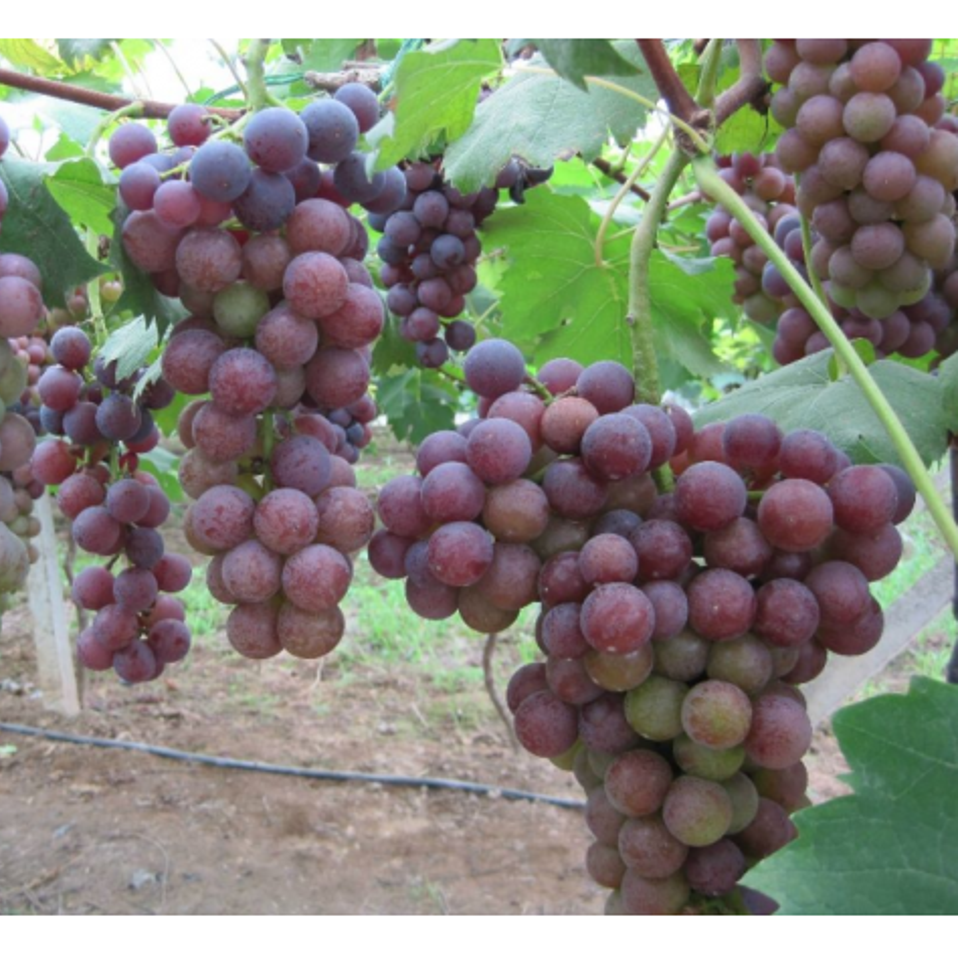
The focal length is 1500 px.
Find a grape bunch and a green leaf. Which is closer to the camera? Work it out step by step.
Grape bunch: at (651, 603), depth ≈ 43.1 cm
Green leaf: at (845, 407), depth ≈ 53.1 cm
Depths: 43.1 < 53.1
Closer: grape bunch
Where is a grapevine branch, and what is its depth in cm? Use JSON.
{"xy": [45, 85], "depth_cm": 52.5}
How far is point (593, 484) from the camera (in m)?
0.440
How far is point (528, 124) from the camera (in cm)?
59.8
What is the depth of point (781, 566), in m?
0.442
